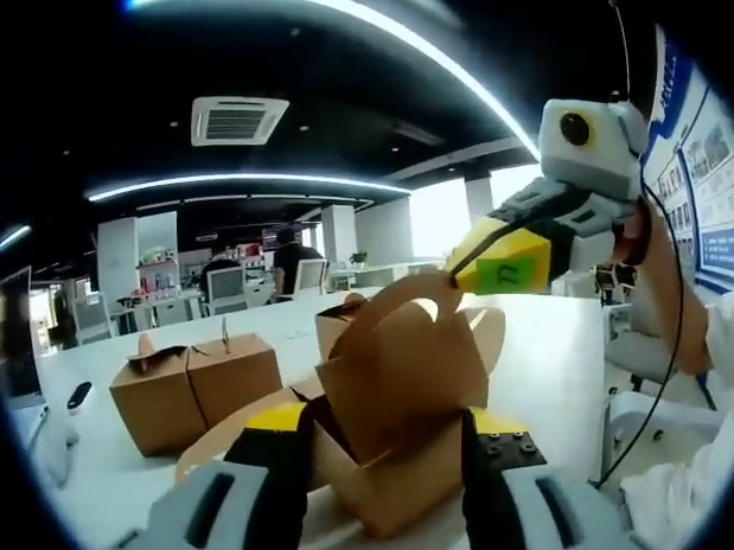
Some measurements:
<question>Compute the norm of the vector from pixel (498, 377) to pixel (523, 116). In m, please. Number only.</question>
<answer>3.46</answer>
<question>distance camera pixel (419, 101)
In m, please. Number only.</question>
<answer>2.29</answer>
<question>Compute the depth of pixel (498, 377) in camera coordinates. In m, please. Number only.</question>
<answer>0.27</answer>
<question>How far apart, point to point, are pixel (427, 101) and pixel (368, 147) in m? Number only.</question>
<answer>1.29</answer>
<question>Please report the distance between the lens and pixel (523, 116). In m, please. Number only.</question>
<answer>2.25</answer>
